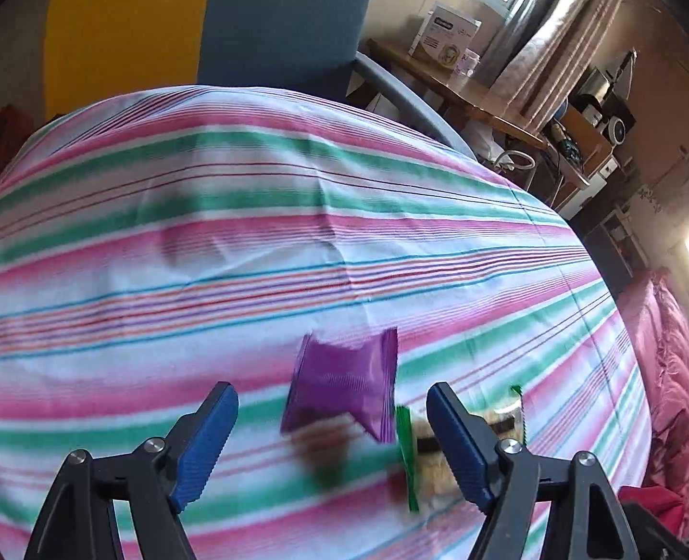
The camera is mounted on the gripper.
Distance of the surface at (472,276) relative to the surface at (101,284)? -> 11.4 inches
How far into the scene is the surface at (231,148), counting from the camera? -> 7.3 inches
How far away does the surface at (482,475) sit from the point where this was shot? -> 2.5 inches
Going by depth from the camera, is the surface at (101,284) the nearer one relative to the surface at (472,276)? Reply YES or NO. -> YES
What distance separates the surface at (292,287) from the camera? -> 7.4 inches
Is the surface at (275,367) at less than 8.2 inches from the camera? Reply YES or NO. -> YES
